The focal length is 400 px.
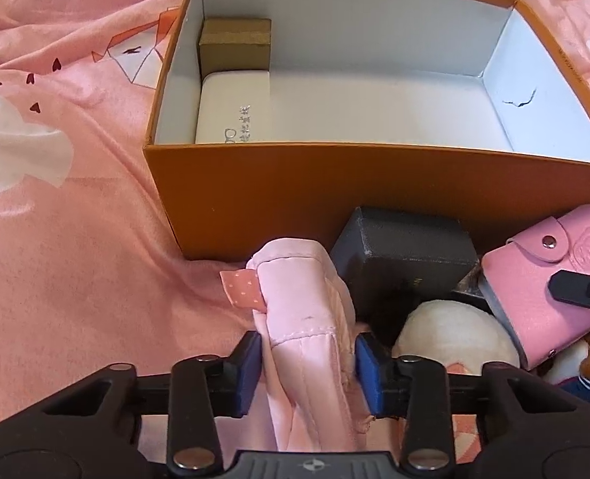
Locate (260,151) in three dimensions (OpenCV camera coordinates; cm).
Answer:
(-1.5, -3.9, 17.1)

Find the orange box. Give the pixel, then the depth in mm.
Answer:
[364,200], 209 mm

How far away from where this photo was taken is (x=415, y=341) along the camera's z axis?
0.201m

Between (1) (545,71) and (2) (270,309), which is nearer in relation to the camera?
(2) (270,309)

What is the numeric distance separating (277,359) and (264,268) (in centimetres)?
4.3

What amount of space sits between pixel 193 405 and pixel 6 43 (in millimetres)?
434

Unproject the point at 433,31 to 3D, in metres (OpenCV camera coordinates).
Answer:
(0.132, -0.204, 0.333)

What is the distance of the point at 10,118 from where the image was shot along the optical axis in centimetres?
23.1

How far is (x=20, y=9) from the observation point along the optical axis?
0.317m

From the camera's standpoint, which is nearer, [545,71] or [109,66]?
[545,71]

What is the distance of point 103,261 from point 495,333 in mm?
222

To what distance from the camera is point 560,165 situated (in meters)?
0.183

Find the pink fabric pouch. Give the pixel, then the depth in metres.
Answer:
[305, 318], 0.150 metres

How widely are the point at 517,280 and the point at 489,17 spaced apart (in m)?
0.267

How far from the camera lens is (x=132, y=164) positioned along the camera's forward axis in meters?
0.280

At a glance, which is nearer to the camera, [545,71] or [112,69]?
[545,71]

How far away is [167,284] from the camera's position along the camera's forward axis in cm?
24.6

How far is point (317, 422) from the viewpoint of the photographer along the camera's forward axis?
128mm

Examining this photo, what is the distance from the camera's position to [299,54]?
355 mm
